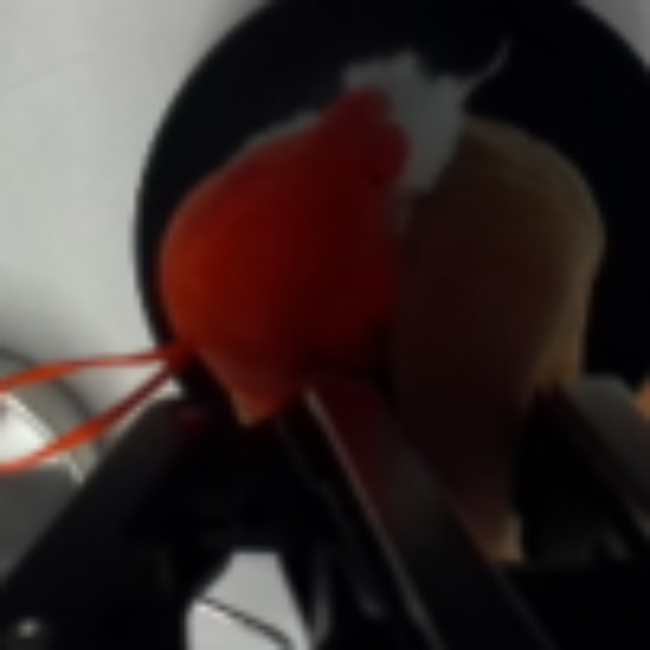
Is the spot at pixel (241, 119) more in the foreground than the spot at pixel (99, 215)? -> Yes.
Quick one: depth of the glossy black bowl at (646, 144), in inches? -> The depth is 9.4 inches.
Please determine how far apart the glossy black bowl at (646, 144) and the spot at pixel (9, 138) are. Give it in inches. -> That's roughly 8.9 inches.
what is distance between the spot at pixel (99, 209) and the spot at pixel (99, 80)
Give it in inches. -> Straight line: 2.0 inches.
Less than 20 inches from the camera: is that where the spot at pixel (9, 138) is? -> Yes.
How far would I have to move to get from the spot at pixel (99, 215) to the spot at pixel (215, 93) in a straight line, in inches? -> Roughly 3.6 inches.
I need to know: is the spot at pixel (99, 80) over 6.1 inches from the camera? -> Yes.
